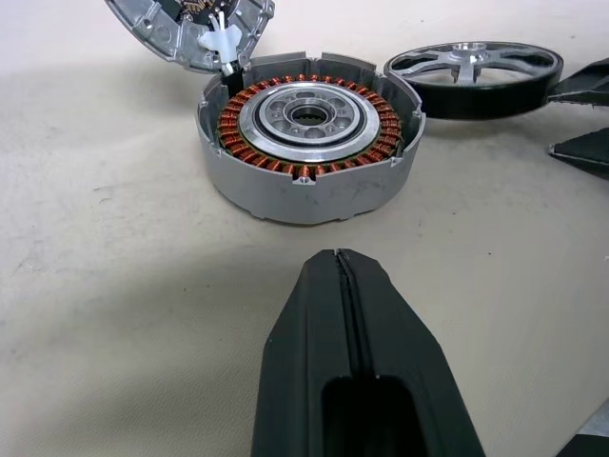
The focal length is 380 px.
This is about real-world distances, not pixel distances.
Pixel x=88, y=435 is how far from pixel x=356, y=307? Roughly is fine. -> The real-world distance between pixel x=356, y=307 and pixel x=88, y=435 is approximately 8 cm.
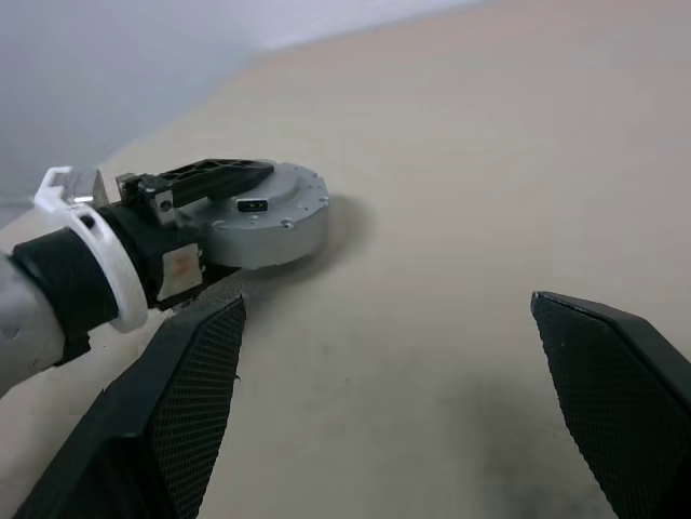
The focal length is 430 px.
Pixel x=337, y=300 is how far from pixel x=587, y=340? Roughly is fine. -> The real-world distance between pixel x=587, y=340 and pixel x=337, y=300 is approximately 16 cm.
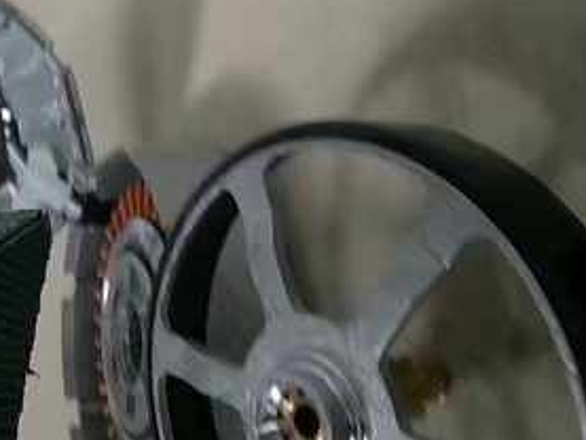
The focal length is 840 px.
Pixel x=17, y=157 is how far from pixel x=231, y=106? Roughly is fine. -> The real-world distance between pixel x=231, y=106 and pixel x=17, y=157 is approximately 6 cm.
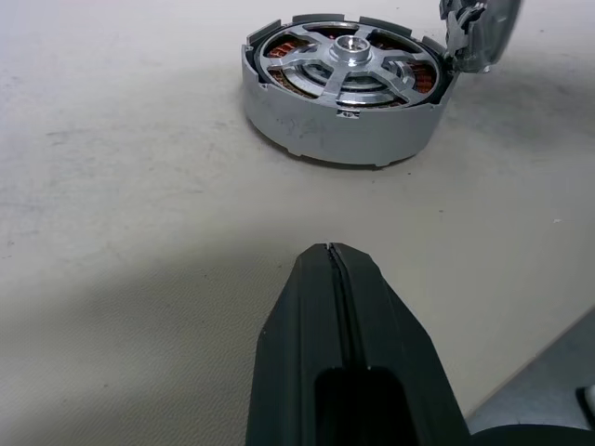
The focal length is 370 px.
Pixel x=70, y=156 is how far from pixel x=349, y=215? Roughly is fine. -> The real-world distance between pixel x=349, y=215 and pixel x=70, y=156 is approximately 11 cm.
